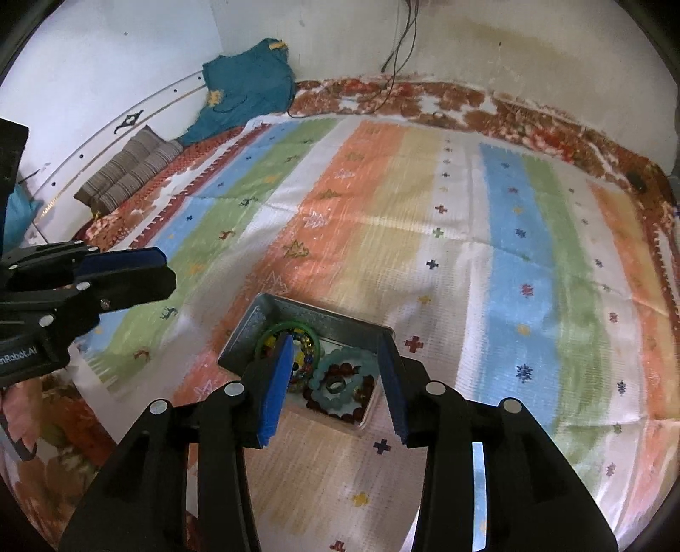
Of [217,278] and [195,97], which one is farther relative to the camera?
[195,97]

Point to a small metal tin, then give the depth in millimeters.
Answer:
(314, 316), 253 millimeters

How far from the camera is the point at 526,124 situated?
550 mm

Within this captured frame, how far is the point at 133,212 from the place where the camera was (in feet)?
1.696

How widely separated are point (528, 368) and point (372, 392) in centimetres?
18.3

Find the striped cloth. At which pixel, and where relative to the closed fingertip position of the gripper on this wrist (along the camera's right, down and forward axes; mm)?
(425, 238), offset (121, -93, 228)

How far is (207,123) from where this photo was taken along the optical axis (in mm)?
736

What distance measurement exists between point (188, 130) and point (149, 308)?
790 millimetres

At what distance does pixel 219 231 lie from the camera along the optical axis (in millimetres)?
420

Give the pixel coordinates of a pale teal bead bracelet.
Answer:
[365, 365]

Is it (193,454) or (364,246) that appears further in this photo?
(364,246)

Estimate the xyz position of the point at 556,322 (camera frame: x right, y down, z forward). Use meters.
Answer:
(0.285, 0.058, 0.252)

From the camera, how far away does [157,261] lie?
0.116 metres

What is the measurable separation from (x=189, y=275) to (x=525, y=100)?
111.3 cm

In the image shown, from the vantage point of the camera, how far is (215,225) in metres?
0.431

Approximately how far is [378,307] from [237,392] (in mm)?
244

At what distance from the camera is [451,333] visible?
0.876 ft

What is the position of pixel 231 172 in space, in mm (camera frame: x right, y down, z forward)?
(-256, -253, 550)

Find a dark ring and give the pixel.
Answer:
[335,384]

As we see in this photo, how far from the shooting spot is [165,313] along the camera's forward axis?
12.67 inches

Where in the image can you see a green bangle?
(276, 329)

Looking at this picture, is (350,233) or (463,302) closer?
(463,302)
